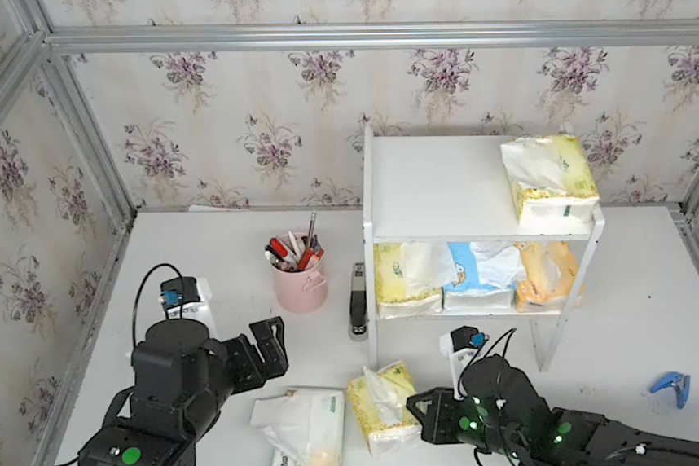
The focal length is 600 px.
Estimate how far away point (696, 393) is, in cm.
96.5
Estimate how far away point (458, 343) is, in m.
0.763
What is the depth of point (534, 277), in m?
0.863
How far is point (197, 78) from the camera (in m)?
1.042
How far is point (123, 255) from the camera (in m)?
1.185
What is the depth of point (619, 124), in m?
1.135
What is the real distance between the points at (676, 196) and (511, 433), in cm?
85.8
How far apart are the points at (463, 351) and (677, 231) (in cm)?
69.0
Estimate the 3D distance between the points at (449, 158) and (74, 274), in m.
0.731
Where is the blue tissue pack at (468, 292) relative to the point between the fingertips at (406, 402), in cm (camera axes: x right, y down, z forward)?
8.8, -15.2, 1.1
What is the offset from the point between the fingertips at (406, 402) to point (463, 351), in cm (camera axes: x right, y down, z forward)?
7.0, -8.1, -7.3
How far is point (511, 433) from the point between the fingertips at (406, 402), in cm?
21.9
